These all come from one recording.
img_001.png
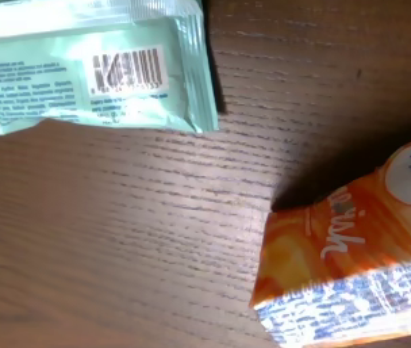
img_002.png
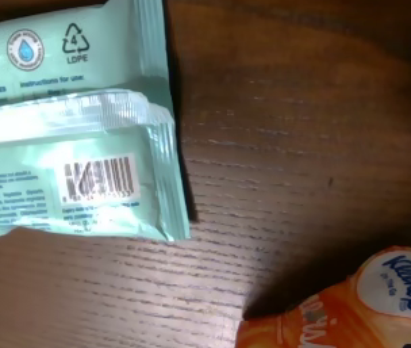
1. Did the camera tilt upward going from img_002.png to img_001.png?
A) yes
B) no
B)
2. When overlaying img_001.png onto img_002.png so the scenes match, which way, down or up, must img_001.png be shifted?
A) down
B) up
A)
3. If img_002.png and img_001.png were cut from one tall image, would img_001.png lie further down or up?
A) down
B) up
A)
